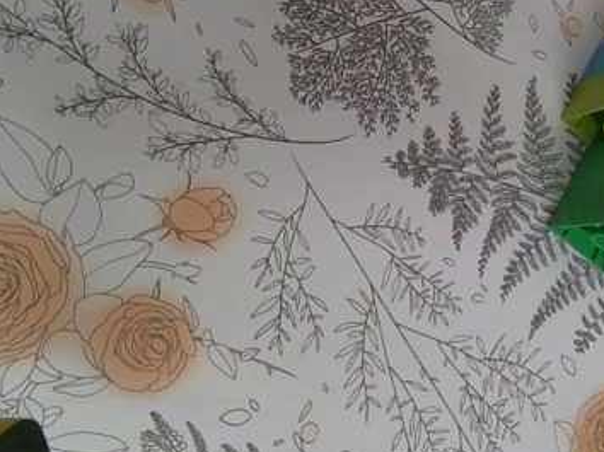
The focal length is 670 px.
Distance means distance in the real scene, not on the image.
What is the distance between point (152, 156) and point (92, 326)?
0.050 meters

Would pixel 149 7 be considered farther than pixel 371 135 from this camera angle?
No

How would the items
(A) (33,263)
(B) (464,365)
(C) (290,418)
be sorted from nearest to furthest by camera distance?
(A) (33,263) < (C) (290,418) < (B) (464,365)

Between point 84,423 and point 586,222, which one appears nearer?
point 84,423

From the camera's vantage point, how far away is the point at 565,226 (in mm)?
231

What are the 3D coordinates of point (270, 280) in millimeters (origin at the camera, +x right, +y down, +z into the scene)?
(-9, 16, 204)

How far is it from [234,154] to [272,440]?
0.086 m

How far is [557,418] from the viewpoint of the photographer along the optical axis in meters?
0.235

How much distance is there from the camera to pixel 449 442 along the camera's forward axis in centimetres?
22.0

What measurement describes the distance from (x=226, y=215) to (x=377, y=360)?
0.067 m

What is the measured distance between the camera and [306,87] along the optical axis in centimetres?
21.1

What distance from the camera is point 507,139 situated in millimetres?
235

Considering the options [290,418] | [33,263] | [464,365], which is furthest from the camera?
[464,365]

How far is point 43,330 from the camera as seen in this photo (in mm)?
183

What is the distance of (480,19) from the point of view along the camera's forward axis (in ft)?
0.769

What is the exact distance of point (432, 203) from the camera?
0.734 feet

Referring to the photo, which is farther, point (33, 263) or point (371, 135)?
point (371, 135)

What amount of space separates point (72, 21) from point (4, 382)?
99 mm

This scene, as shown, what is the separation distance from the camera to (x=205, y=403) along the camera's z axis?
196mm

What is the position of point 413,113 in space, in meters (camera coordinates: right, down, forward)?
(0.038, -0.038, 0.223)

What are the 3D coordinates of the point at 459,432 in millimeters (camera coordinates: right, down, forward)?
(53, 69, 222)

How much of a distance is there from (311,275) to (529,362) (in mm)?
88

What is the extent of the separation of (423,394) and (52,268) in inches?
4.75
